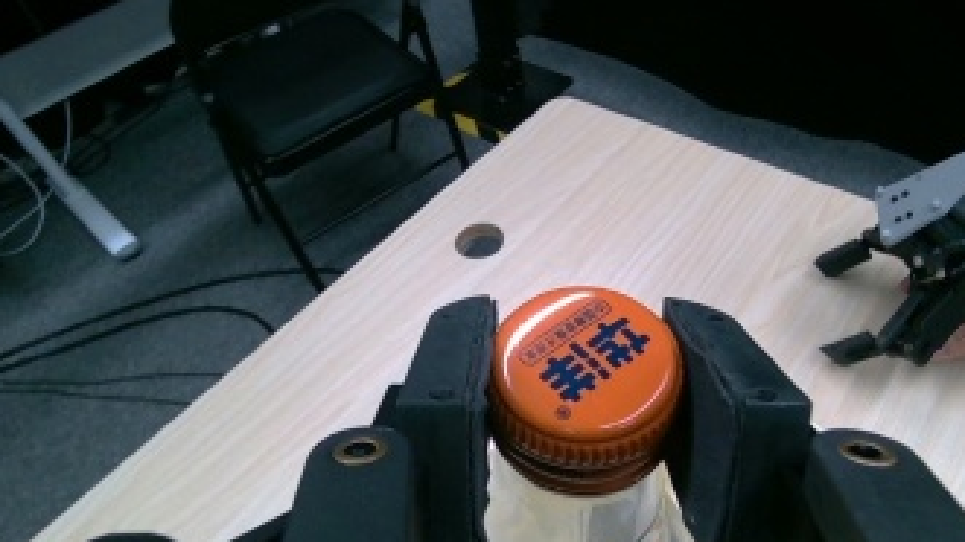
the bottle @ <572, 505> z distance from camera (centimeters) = 9
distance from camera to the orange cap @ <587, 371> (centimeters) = 9
